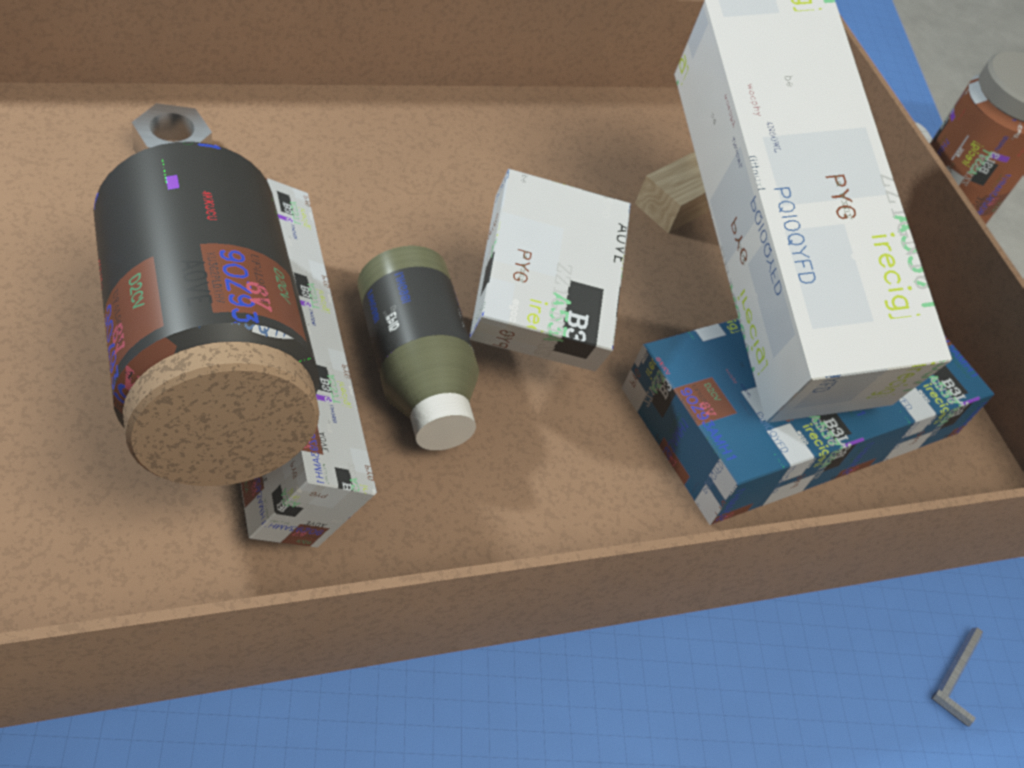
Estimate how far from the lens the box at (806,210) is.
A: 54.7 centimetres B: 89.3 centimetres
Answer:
A
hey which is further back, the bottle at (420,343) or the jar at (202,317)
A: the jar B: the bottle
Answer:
B
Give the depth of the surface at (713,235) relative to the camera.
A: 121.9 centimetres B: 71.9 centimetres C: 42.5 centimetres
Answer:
B
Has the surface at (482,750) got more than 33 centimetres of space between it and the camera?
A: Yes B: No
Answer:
A
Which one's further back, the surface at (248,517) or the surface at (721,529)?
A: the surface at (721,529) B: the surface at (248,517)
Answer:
A
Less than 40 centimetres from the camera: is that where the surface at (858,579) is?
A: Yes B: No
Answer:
B
